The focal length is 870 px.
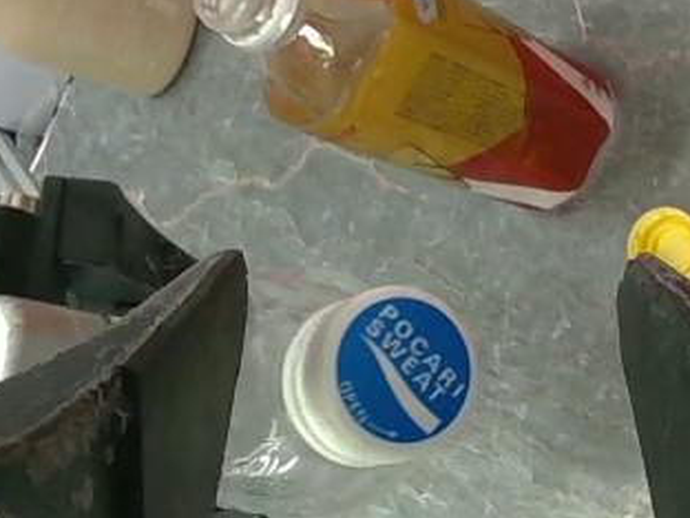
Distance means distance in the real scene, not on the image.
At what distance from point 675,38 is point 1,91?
58.3cm

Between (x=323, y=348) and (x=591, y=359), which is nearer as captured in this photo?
(x=323, y=348)

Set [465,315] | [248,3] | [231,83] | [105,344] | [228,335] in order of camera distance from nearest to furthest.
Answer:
[105,344] < [228,335] < [248,3] < [465,315] < [231,83]

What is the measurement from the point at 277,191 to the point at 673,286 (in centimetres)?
39.2

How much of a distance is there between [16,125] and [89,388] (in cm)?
72.6

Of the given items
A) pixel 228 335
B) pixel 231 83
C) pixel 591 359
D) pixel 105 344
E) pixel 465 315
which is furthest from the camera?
pixel 231 83

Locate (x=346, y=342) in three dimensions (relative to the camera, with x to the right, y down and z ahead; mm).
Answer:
(1, 14, 153)

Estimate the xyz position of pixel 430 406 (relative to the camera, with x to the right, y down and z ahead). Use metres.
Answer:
(0.015, 0.026, 0.157)

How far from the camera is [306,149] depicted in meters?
0.490

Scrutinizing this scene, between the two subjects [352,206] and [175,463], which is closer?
[175,463]

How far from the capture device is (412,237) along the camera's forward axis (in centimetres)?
42.7

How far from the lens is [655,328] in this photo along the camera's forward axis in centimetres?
12.1

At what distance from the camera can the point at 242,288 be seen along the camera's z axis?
0.148m

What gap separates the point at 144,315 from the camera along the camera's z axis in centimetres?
11.9

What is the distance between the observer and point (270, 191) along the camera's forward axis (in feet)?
1.660

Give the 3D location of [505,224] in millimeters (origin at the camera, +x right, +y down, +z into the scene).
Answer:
(73, -16, 390)

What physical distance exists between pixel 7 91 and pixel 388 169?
436mm

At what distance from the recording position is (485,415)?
385 millimetres

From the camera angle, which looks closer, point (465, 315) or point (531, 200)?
point (531, 200)

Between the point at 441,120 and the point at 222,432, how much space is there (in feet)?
0.593

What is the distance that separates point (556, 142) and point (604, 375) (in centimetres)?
9.6

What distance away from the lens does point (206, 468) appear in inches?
5.09

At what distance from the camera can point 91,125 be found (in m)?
0.654
